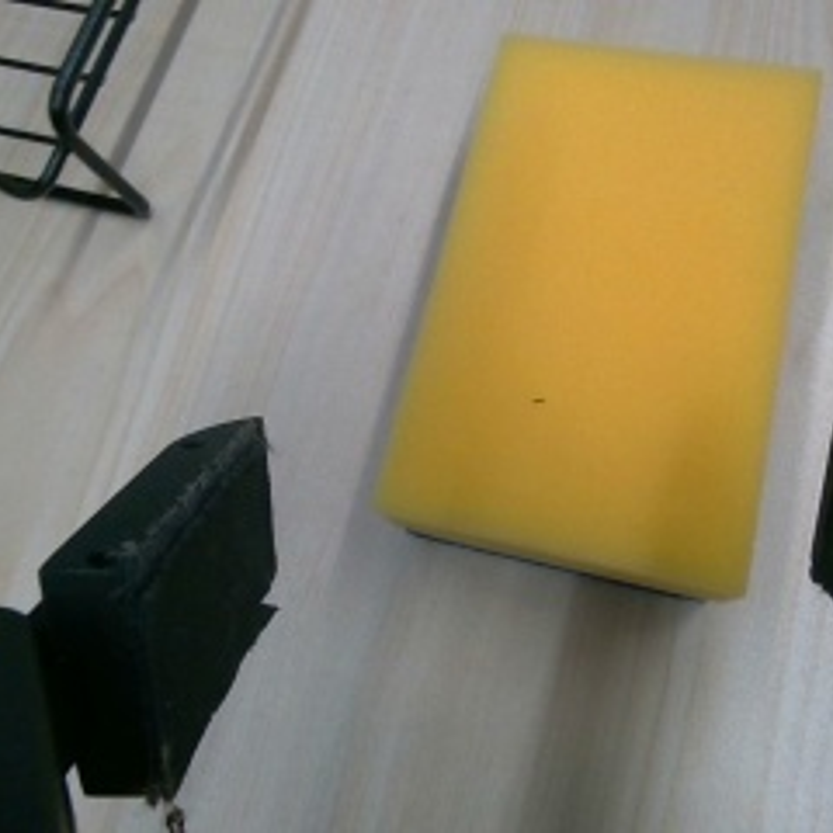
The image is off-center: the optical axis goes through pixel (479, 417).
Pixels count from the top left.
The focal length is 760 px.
[request] Tell me the x, y and z of the yellow sponge as seen from the camera, in mm, with x right, y down, z forward.
[reply] [20, 1, 140]
